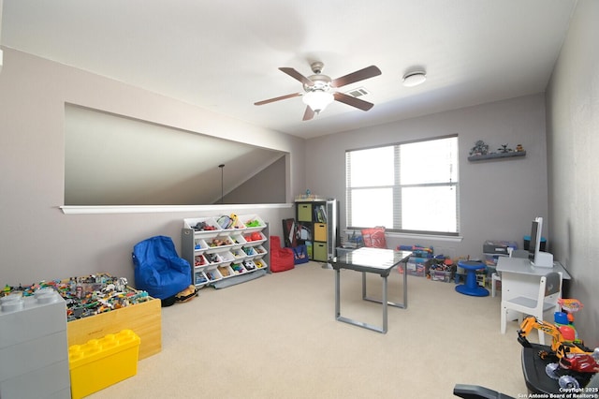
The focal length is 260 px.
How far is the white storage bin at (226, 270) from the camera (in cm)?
408.6
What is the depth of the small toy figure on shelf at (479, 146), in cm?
397.3
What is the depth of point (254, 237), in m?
4.60
